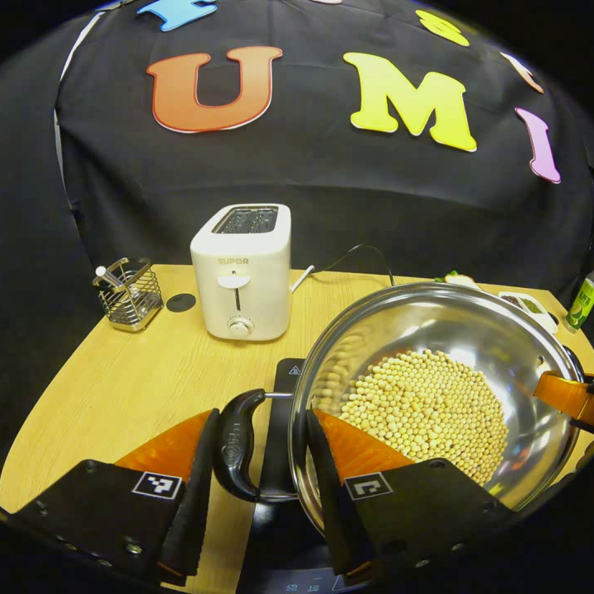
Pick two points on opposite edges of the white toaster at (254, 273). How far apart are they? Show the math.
True span: about 11.3 cm
Edge pixels: (194, 273), (289, 273)
Apparent span = 289 - 194 = 95 px
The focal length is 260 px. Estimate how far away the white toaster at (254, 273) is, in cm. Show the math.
Depth = focal length * true span / apparent span = 260 * 11.3 / 95 = 30.9 cm
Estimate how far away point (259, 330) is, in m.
0.347
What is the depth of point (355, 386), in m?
0.198
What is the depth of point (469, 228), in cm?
50.6
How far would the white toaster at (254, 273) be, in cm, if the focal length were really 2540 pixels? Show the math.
Depth = focal length * true span / apparent span = 2540 * 11.3 / 95 = 302.1 cm
